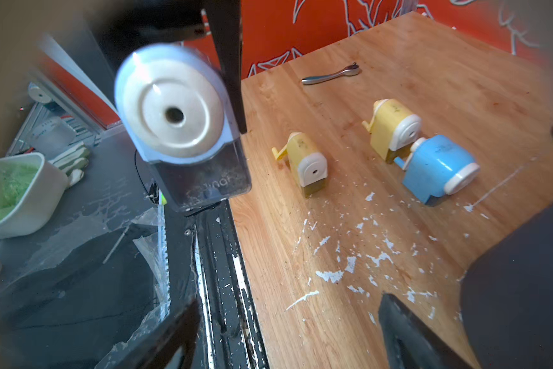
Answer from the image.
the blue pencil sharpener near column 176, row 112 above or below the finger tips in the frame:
above
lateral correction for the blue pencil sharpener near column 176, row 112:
left
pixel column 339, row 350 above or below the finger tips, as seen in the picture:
below
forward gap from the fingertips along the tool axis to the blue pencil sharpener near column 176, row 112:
0.05 m
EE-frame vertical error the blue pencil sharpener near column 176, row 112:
up 0.07 m
